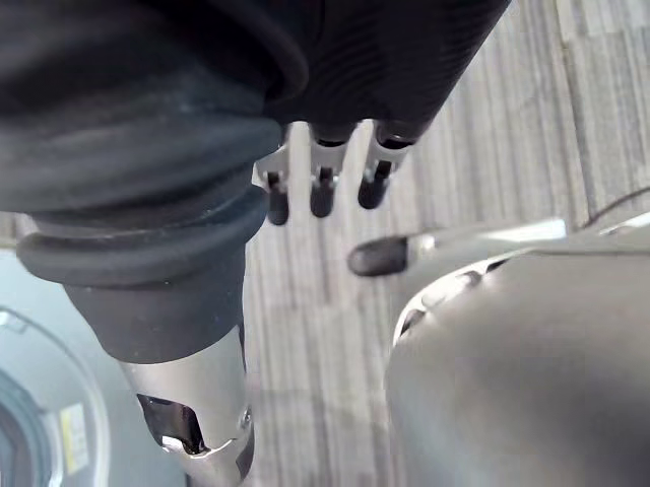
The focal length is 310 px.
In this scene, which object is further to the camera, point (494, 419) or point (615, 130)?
point (615, 130)

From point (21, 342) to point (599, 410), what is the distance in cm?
56.9

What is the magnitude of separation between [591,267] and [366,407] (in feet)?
1.835

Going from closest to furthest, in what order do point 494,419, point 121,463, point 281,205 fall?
point 494,419 → point 281,205 → point 121,463

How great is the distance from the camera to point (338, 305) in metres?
0.606

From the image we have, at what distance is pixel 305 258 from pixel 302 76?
56.5 cm

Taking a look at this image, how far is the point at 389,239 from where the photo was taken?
22.95 inches

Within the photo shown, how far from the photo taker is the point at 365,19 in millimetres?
56

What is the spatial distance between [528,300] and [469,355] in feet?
0.092

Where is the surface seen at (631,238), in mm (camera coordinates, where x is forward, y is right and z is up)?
(146, 153, 8)

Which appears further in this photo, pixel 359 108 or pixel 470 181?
pixel 470 181

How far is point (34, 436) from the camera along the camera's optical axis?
0.395 m

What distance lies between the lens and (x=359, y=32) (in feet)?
0.192

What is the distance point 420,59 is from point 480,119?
1.955ft

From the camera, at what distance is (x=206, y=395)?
70 mm

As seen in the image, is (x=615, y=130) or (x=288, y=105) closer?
(x=288, y=105)

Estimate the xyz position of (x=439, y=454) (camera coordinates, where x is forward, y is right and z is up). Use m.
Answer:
(0.117, 0.047, -0.076)

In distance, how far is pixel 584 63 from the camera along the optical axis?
1.703 feet

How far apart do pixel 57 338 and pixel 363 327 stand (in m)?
0.487

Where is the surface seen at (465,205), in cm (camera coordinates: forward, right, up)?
(55.8, 27.1, 9.2)

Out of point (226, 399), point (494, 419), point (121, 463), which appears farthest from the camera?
point (121, 463)

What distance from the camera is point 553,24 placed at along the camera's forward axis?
0.532 m

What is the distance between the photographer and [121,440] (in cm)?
49.2
